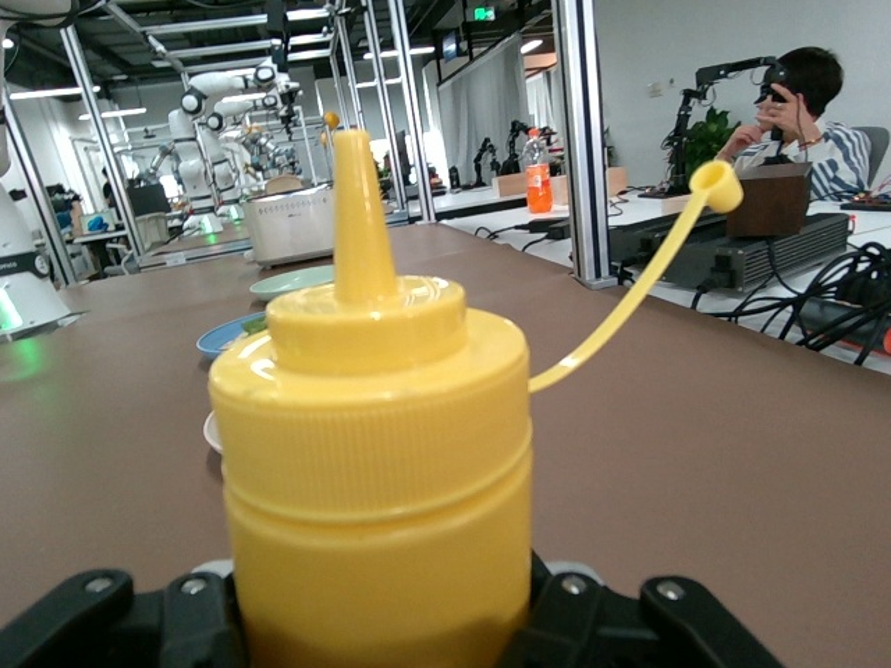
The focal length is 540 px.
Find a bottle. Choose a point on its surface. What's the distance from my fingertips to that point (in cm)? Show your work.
Where the fingertips would meet: pixel (413, 532), depth ≈ 16.4 cm
Bottle: pixel (376, 425), depth ≈ 8.3 cm
Forward = object depth − fingertip depth = 8.3 − 16.4 = -8.1 cm
Right of the fingertips ≈ 0.0 cm
Down from the fingertips ≈ -4.6 cm
Total distance = √(forward² + right² + down²) = √((-8.1)² + 0.0² + (-4.6)²) = 9.3 cm
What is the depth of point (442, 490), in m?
0.087
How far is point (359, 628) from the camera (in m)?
0.089
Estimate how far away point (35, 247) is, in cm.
107.3
